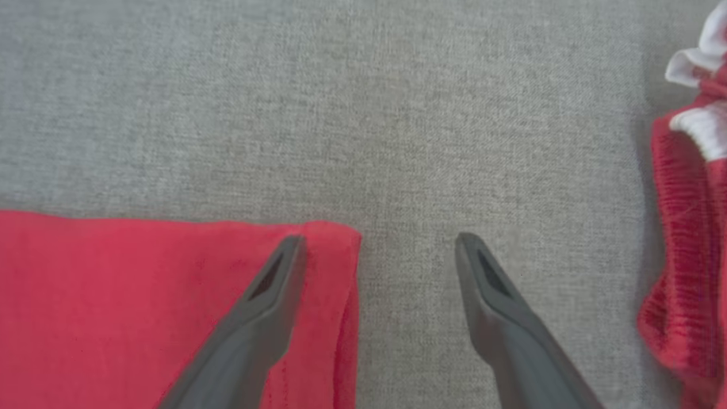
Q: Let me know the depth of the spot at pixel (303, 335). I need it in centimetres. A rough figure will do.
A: I'd say 11 centimetres.
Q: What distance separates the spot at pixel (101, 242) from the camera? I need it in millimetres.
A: I'd say 118 millimetres.
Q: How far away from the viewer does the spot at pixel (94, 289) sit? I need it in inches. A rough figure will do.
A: I'd say 5 inches.
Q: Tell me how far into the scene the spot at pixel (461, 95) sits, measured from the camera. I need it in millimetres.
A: Its depth is about 134 millimetres.
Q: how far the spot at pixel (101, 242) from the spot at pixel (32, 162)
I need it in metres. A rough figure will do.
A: My estimate is 0.03 metres.
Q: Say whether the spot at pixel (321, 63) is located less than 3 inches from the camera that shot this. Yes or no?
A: no
